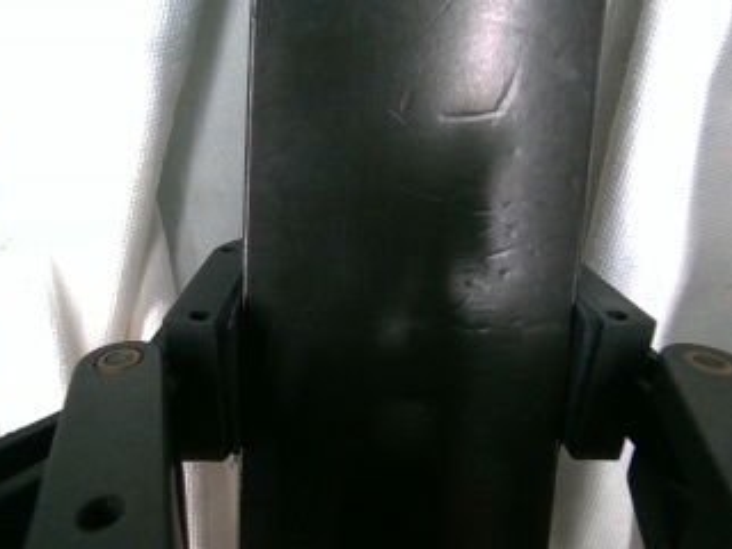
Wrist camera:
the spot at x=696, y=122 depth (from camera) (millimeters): 98
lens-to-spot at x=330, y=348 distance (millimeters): 77
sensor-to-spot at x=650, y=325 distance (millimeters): 74
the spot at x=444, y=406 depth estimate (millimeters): 77
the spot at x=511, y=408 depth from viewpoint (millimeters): 77
